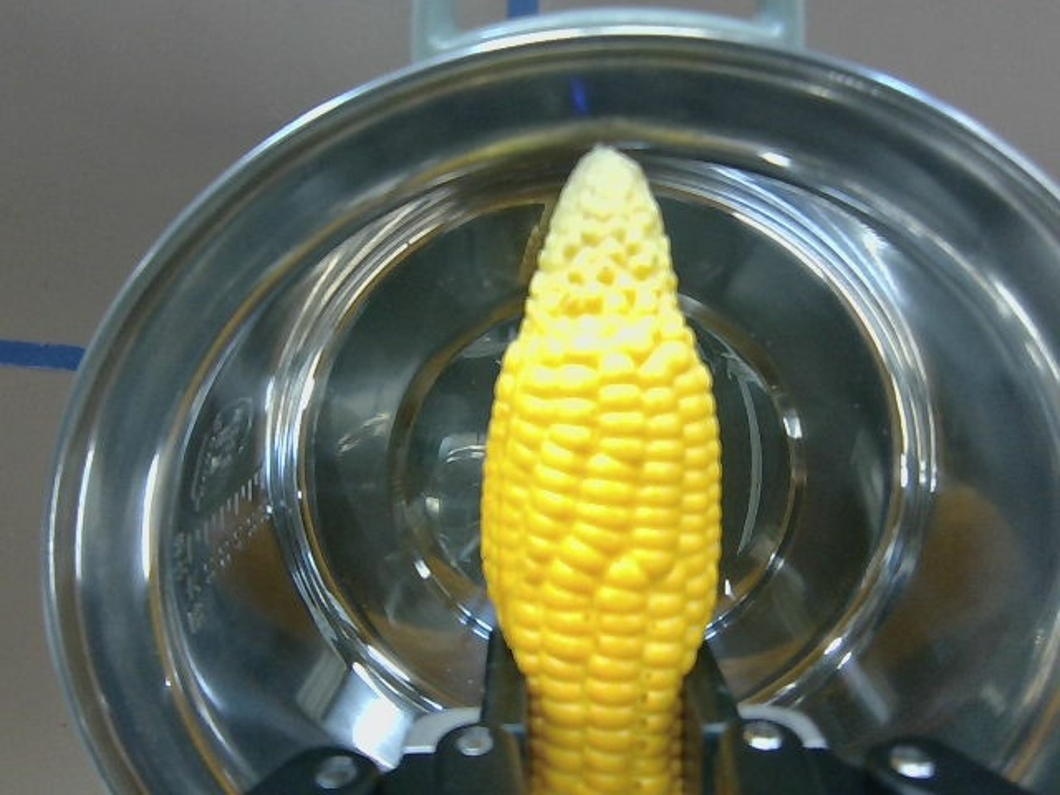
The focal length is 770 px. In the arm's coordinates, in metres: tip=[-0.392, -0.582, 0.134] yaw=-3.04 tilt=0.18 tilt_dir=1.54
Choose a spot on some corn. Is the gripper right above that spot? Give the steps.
Corn: pixel (602, 487)
Going straight down, the gripper lands at: (593, 675)
Offset right in the image: about -0.001 m
Offset up in the image: about 0.053 m
Image right, in the arm's axes = (cos(yaw), sin(yaw)) = (cos(-3.04), sin(-3.04)) = (-0.995, -0.101)
Image up, in the arm's axes = (-sin(yaw), cos(yaw)) = (0.101, -0.995)
Move = offset right * image right + offset up * image up = -0.001 * (-0.995, -0.101) + 0.053 * (0.101, -0.995) = (0.006, -0.053) m
Target = tip + move = (-0.392, -0.582) + (0.006, -0.053) = (-0.386, -0.635) m
Length of the move = sqrt(0.006^2 + (-0.053)^2) = 0.053 m
Lined up (within 0.02 m)? 0.053 >= 0.02, so no
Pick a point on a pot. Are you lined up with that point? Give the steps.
Pot: pixel (240, 645)
Going straight down, the gripper lands at: (593, 675)
Offset right in the image: about -0.091 m
Offset up in the image: about -0.019 m (measured in the arm's xy plane; from this camera angle, the point appears above the landing spot)
Image right, in the arm's axes = (cos(yaw), sin(yaw)) = (cos(-3.04), sin(-3.04)) = (-0.995, -0.101)
Image up, in the arm's axes = (-sin(yaw), cos(yaw)) = (0.101, -0.995)
Move = offset right * image right + offset up * image up = -0.091 * (-0.995, -0.101) + (-0.019) * (0.101, -0.995) = (0.089, 0.028) m
Target = tip + move = (-0.392, -0.582) + (0.089, 0.028) = (-0.303, -0.554) m
Length of the move = sqrt(0.089^2 + 0.028^2) = 0.093 m
Lined up (within 0.02 m)? 0.093 >= 0.02, so no
